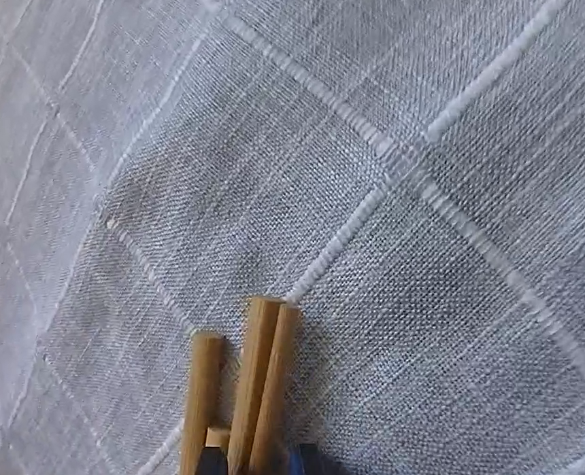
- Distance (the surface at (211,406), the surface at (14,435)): 5.6 inches
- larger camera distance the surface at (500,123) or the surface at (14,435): the surface at (14,435)
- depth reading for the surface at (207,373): 5.0 inches
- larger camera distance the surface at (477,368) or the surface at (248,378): the surface at (248,378)
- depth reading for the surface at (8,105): 8.4 inches
